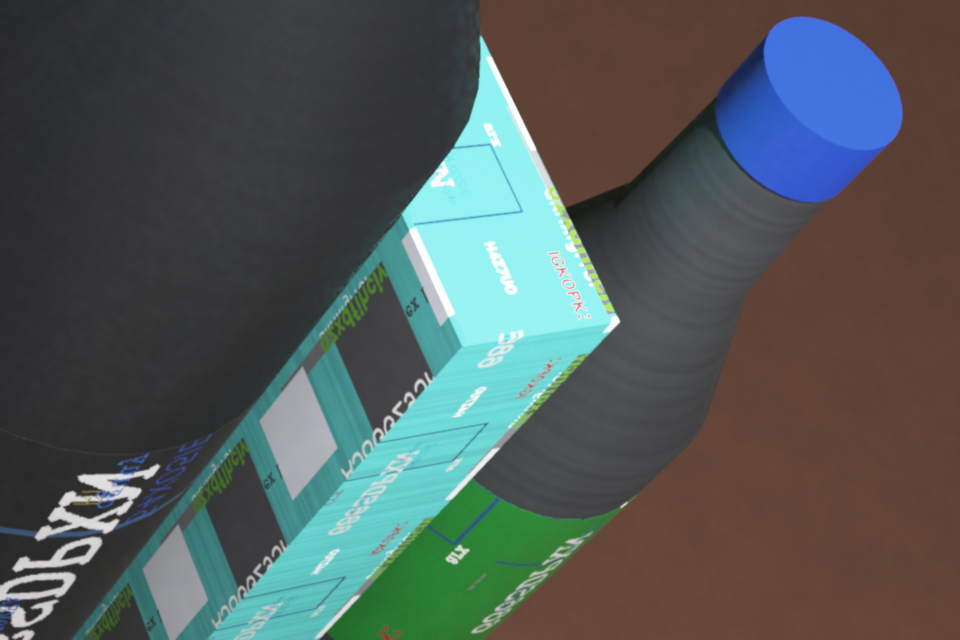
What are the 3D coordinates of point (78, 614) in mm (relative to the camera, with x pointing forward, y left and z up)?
(504, 81, -59)

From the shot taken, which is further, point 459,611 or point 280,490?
point 459,611

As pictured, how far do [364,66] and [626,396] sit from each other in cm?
14.6

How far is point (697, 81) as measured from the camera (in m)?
2.226

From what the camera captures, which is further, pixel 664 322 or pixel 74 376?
pixel 664 322

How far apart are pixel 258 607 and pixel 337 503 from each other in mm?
49

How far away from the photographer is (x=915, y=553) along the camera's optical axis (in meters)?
2.038

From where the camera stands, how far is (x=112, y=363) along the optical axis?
1.340 feet

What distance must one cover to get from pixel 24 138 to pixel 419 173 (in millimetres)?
62

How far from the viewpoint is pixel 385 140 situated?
1.251ft

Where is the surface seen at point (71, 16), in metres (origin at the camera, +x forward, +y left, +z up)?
(0.365, 0.060, 0.044)

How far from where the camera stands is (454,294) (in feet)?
1.471

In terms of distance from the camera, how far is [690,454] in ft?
6.498

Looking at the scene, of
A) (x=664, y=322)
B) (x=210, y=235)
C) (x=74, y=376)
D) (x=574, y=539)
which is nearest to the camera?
(x=210, y=235)

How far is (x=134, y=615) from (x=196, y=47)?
226 millimetres

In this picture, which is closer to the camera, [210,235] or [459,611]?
[210,235]

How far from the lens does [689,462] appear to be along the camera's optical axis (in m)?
1.976

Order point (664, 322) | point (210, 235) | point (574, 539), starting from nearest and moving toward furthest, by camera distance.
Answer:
point (210, 235), point (664, 322), point (574, 539)

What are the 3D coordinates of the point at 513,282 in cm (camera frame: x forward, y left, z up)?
(45.7, -0.6, 0.7)

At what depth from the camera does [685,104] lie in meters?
2.202

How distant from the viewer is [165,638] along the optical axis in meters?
0.548

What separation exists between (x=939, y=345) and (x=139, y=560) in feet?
5.587

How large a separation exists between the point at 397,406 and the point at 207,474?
2.99 inches
